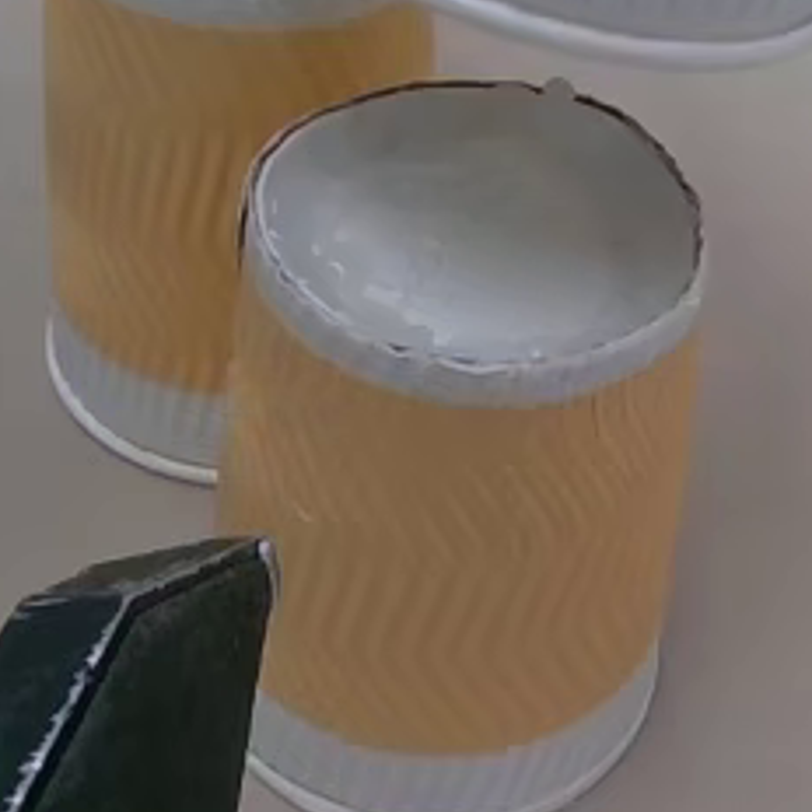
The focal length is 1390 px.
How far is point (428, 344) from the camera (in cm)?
14.8
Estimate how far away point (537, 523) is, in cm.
16.3
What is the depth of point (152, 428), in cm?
22.5
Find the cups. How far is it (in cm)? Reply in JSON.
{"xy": [463, 505], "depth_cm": 15.8}
